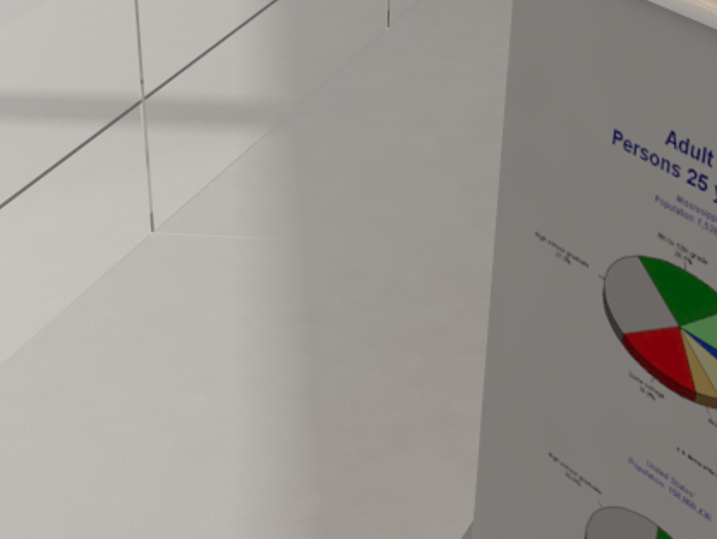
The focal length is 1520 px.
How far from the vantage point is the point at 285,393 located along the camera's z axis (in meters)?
4.42

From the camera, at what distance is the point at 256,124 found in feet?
18.6

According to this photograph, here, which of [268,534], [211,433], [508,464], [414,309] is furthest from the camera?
[414,309]

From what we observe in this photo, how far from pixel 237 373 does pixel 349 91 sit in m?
1.89

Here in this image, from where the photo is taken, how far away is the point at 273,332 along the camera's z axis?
468cm

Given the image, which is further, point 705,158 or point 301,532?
point 301,532

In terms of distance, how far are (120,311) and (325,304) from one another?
0.65 metres

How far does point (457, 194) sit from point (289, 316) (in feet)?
3.10

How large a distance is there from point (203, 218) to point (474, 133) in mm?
1156

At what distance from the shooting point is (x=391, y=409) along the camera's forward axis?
437 centimetres

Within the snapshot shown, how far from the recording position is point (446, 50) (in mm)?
6387

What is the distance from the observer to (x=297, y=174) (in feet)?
18.1

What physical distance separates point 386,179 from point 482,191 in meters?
0.34

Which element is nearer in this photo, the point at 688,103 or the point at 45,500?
the point at 688,103

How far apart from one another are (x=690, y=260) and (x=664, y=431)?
24 centimetres

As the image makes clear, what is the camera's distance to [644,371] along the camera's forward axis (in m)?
1.82

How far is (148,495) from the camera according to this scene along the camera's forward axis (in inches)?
159

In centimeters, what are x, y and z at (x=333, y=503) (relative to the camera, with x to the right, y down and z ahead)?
(-7, 62, 403)

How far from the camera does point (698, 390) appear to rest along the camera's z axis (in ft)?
5.77

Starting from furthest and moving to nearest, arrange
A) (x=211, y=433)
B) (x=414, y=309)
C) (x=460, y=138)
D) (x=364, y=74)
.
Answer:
(x=364, y=74) → (x=460, y=138) → (x=414, y=309) → (x=211, y=433)

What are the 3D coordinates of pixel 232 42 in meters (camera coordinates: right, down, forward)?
(-0.44, -0.80, 5.33)

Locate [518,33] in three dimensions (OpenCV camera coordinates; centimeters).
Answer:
(19, -27, 180)
